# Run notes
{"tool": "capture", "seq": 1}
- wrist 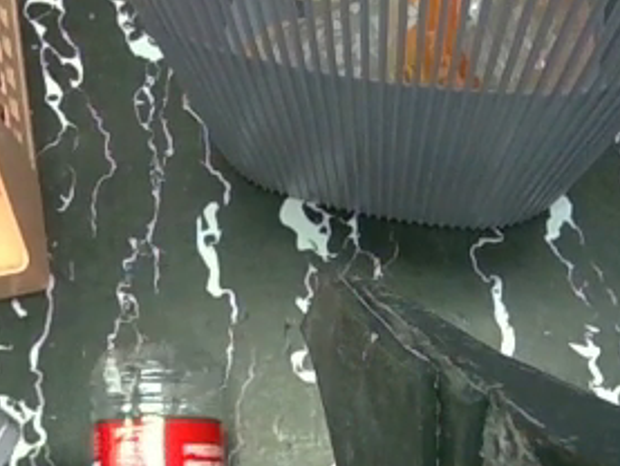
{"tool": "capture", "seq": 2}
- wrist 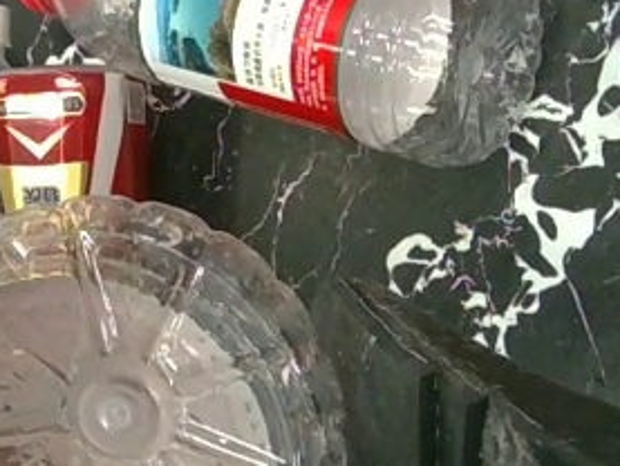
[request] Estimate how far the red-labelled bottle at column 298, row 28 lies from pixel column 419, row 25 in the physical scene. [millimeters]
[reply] 38 millimeters
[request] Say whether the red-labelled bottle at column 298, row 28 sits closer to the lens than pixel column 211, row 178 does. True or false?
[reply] true
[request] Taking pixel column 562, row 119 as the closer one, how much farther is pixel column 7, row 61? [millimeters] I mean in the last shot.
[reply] 126 millimeters
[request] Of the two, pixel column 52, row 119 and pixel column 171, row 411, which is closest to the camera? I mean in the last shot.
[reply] pixel column 171, row 411
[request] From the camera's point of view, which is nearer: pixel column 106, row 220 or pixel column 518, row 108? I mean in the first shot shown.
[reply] pixel column 518, row 108
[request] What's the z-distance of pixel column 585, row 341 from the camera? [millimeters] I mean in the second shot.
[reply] 327 millimeters
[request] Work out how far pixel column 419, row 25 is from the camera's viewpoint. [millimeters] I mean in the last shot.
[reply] 293 millimeters
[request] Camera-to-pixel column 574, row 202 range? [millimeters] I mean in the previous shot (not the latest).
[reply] 528 millimeters
